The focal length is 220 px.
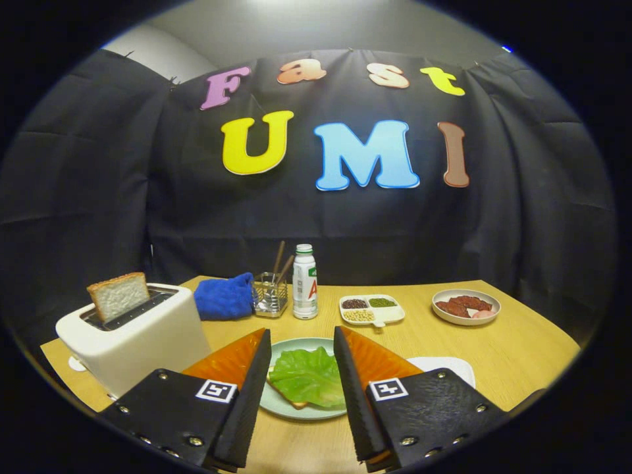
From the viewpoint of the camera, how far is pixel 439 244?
715mm

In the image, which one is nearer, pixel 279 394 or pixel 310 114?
pixel 279 394

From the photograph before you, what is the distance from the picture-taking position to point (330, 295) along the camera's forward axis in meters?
0.661

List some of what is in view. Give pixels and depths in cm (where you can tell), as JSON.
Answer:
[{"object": "desk", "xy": [509, 352]}, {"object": "white toaster", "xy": [141, 340], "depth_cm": 14.6}, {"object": "leafy greens", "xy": [307, 376], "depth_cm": 24.6}, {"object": "pale green plate", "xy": [307, 413]}, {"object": "bread slice", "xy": [118, 295]}]

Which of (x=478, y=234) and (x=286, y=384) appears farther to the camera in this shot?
(x=478, y=234)

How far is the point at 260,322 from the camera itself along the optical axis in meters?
0.489

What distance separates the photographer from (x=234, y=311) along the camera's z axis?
0.481m

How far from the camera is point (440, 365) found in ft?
0.874

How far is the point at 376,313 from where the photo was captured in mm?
501

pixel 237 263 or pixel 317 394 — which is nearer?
pixel 317 394

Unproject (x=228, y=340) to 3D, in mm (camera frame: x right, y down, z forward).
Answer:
(-189, 259, 392)

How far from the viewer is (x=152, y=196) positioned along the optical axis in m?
0.850

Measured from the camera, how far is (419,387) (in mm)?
56

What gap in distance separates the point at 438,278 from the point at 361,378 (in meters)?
0.809

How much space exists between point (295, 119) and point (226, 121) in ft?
1.082

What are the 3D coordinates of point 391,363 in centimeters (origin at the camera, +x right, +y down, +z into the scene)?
(3.9, 7.2, 8.5)

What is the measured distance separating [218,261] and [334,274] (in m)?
0.480

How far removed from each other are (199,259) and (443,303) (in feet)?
3.126
